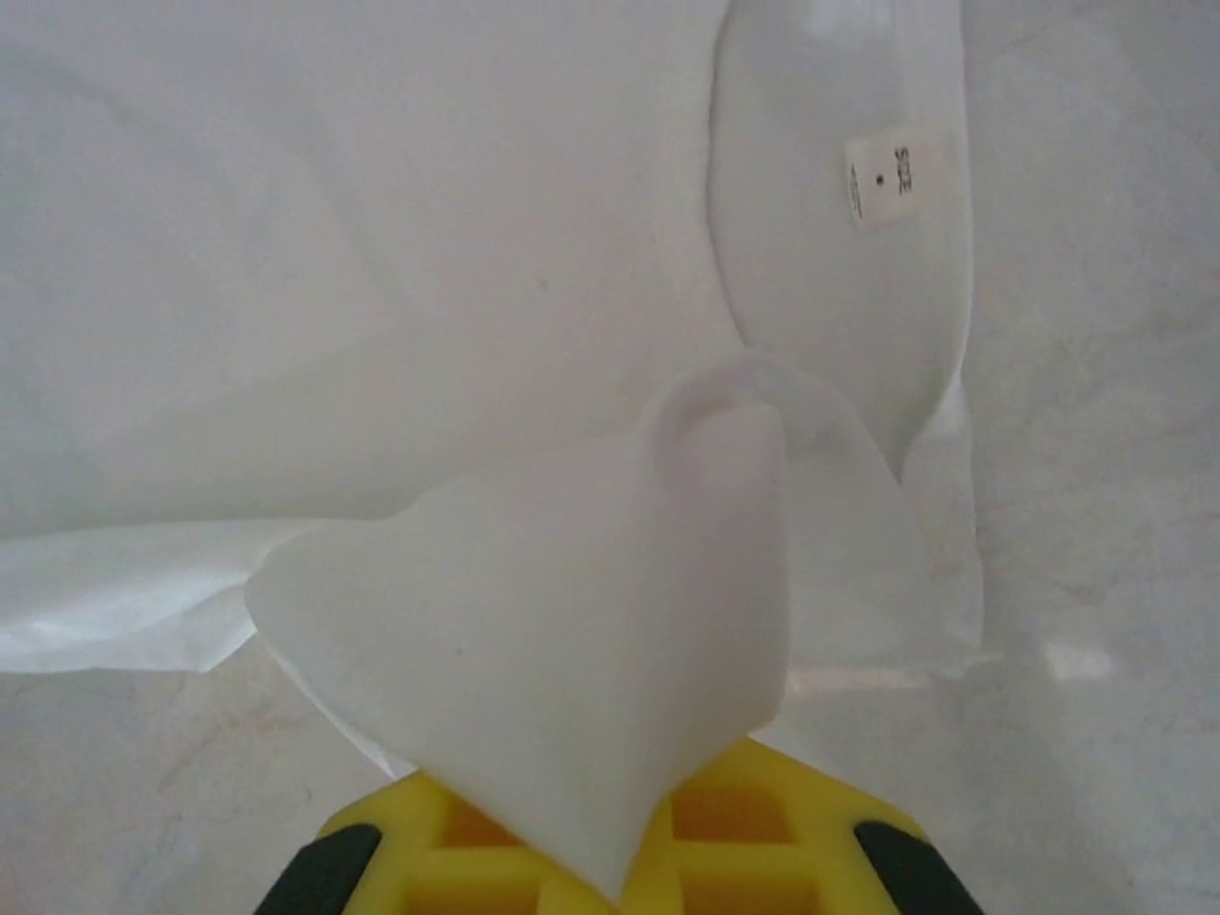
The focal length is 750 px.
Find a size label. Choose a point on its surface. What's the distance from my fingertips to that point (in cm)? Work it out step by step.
Where the fingertips would meet: pixel (613, 742), depth ≈ 9.3 cm
Size label: pixel (891, 166), depth ≈ 21.7 cm
Ahead = object depth - fingertip depth = 21.7 - 9.3 = 12.4 cm
Right of the fingertips ≈ 8.3 cm
Down from the fingertips ≈ -12.1 cm
Total distance = √(ahead² + right² + down²) = √(12.4² + 8.3² + (-12.1)²) = 19.2 cm
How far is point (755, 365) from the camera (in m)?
0.24
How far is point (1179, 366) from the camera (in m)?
0.21
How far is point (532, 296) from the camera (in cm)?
25.9
